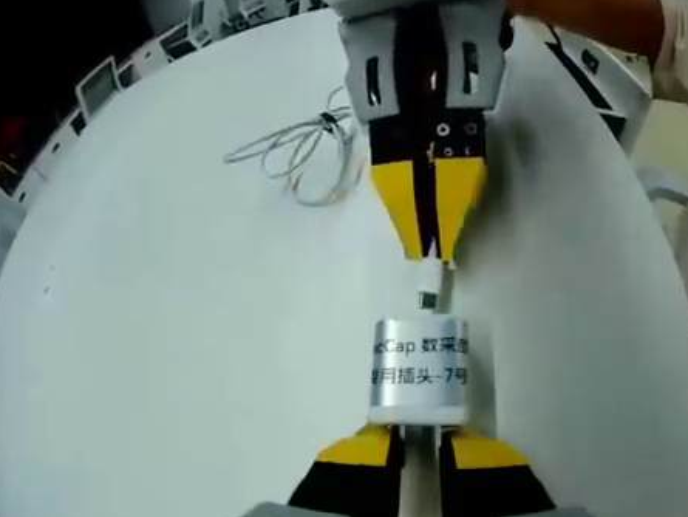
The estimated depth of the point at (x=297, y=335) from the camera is 6.5 inches.
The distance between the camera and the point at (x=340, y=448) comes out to 3.5 inches.
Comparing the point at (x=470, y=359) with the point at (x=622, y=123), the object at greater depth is the point at (x=622, y=123).
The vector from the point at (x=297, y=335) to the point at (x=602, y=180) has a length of 8.5 inches.
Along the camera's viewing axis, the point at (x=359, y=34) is 5.6 inches out.
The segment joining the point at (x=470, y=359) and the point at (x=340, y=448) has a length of 2.9 inches.
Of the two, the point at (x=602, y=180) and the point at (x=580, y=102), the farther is the point at (x=580, y=102).
